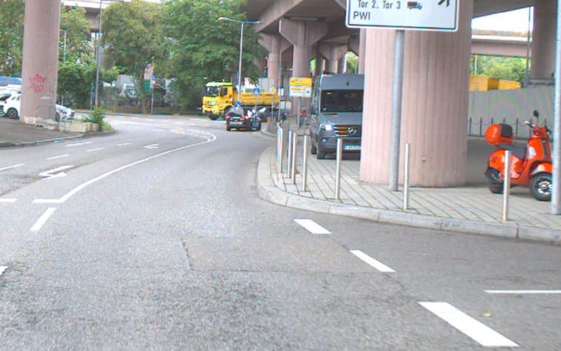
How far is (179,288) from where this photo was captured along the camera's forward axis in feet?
29.2

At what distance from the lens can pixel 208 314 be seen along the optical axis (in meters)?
7.77

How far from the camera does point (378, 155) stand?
65.3 ft

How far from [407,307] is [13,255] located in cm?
430

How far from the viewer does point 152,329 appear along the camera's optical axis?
727 cm

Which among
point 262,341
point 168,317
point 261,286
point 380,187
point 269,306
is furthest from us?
point 380,187

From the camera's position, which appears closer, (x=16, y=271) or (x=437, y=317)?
(x=437, y=317)

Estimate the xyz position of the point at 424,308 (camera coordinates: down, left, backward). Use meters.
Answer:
(0.99, -1.12, -8.37)

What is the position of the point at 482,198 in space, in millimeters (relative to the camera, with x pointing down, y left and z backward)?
(343, -3326, -17667)

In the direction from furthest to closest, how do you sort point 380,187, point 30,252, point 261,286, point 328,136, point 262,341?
point 328,136
point 380,187
point 30,252
point 261,286
point 262,341

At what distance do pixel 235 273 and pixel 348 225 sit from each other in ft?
14.7

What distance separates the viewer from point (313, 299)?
28.2ft

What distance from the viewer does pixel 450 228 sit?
46.7 ft

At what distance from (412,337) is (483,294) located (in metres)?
2.13

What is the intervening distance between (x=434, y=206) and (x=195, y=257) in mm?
5856

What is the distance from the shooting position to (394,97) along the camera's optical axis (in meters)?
19.7

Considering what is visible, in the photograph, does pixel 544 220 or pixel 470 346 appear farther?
pixel 544 220

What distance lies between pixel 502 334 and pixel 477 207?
340 inches

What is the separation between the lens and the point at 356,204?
15.6m

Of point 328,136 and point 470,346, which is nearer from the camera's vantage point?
point 470,346

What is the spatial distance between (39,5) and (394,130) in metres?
39.8

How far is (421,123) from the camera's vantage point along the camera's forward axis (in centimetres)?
1947

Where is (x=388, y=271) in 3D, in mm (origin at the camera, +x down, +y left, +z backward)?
(878, -1027, -10200)
